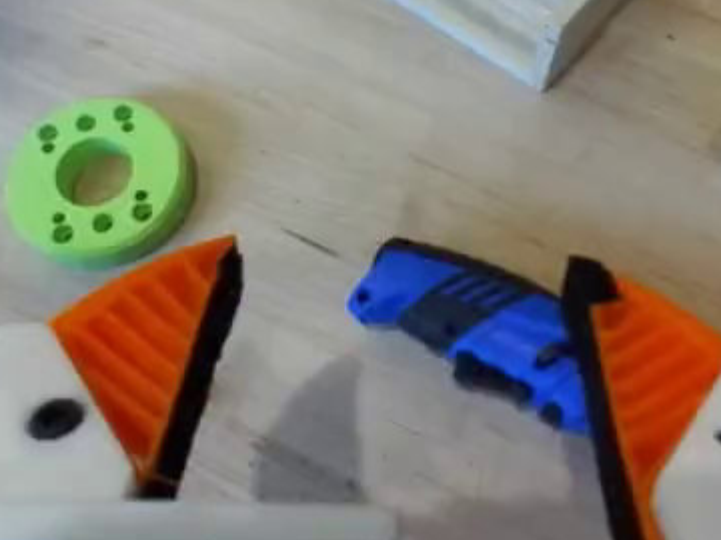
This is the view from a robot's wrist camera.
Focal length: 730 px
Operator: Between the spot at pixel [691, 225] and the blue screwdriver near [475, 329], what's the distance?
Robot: 133 millimeters
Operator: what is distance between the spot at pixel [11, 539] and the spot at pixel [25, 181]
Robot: 287 millimeters
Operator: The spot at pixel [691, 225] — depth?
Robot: 357 millimeters
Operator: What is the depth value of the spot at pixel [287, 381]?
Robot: 343 millimeters
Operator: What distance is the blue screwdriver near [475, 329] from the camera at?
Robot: 311 millimeters
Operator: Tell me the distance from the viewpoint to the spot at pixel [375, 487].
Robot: 326 millimeters
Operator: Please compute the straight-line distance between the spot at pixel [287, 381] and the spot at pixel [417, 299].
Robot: 74 millimeters
